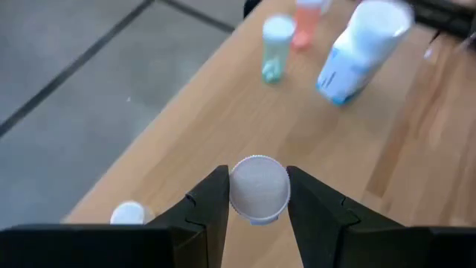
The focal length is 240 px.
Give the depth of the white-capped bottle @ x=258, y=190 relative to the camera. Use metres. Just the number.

0.097

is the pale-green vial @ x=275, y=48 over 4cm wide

No

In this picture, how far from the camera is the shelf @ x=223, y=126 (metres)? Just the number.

0.231

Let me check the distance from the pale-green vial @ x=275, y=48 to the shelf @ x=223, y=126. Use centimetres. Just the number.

8.5

